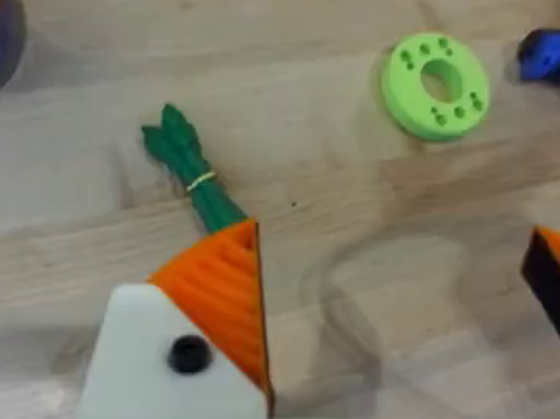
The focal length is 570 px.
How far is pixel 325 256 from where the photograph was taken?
40.2 centimetres

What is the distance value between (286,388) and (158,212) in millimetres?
143

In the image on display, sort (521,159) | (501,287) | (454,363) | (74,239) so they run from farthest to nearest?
(521,159) → (501,287) → (454,363) → (74,239)

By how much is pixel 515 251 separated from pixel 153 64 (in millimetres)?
311

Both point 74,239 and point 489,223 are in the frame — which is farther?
point 489,223

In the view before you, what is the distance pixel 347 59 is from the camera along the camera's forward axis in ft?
1.494

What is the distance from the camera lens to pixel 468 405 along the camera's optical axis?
40.5 centimetres

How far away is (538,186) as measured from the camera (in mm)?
478

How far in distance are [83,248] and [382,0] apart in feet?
1.044

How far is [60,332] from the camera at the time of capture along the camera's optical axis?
1.099 feet

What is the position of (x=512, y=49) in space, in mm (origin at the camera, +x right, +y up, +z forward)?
(205, 142, 513)

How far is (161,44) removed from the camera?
410mm

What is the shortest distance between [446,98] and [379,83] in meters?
0.059

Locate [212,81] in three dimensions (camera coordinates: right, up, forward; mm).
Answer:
(-49, 93, 414)

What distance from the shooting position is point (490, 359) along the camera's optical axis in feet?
1.378

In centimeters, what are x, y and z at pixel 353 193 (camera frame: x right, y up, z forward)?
(5.4, 1.1, 42.2)

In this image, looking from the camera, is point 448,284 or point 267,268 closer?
point 267,268

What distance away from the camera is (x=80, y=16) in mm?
397

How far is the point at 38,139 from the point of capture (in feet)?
1.192

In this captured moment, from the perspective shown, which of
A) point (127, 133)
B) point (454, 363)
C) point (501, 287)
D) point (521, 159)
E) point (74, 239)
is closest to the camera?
point (74, 239)

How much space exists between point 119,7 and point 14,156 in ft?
0.441

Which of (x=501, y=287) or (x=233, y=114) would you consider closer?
(x=233, y=114)

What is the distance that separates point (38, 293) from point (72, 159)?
0.089 meters
